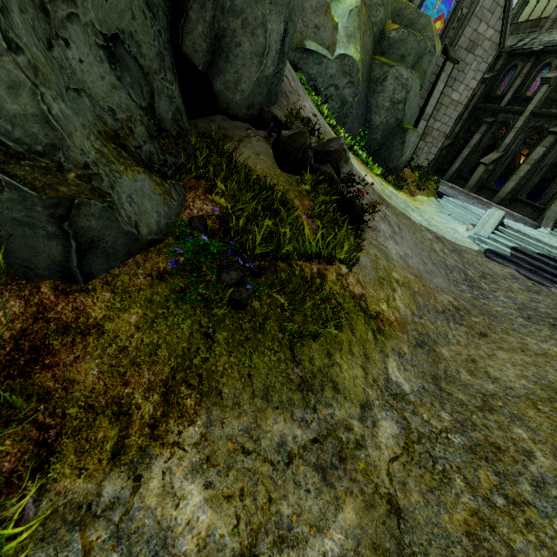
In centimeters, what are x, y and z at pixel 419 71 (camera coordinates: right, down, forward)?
(649, -948, 1277)

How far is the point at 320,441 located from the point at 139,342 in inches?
75.1

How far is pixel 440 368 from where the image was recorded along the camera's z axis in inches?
182

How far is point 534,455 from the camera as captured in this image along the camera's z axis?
3285 mm

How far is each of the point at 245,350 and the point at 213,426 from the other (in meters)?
0.77

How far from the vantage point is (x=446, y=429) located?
135 inches

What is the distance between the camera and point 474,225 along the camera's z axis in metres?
11.5

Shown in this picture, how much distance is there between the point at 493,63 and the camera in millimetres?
21172

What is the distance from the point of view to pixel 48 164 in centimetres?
220

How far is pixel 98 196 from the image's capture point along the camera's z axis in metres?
2.29

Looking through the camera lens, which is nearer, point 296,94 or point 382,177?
point 296,94

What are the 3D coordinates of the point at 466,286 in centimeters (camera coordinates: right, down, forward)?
(527, 23, 782)

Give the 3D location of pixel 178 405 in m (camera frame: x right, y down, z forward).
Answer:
(-0.79, 1.01, 2.21)

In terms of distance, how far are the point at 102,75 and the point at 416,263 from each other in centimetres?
693

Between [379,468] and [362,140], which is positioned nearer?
[379,468]

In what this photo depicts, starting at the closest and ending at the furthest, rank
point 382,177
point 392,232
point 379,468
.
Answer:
point 379,468 → point 392,232 → point 382,177

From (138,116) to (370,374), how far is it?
178 inches

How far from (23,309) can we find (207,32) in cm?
459

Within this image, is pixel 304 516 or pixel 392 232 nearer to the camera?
pixel 304 516

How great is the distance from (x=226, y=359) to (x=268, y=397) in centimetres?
54

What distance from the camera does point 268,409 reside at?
259 centimetres

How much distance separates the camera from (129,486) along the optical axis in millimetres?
1757

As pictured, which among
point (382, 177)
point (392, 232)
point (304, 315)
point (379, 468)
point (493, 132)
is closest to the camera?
point (379, 468)
